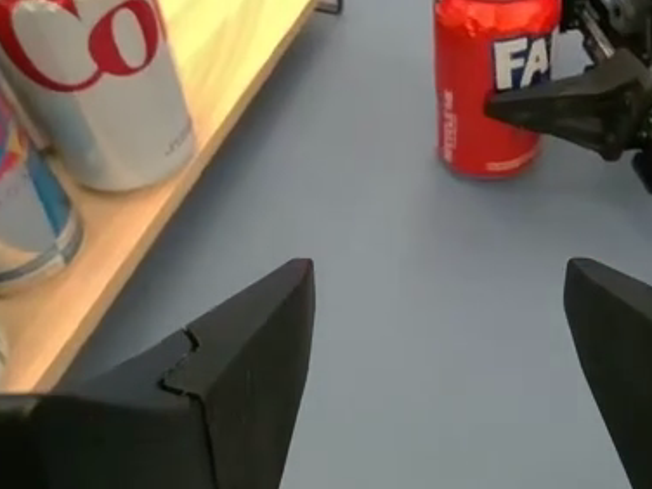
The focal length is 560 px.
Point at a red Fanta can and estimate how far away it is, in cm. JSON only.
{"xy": [496, 6], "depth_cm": 26.4}
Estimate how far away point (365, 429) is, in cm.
25.1
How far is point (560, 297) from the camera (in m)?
0.30
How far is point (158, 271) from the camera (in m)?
0.30
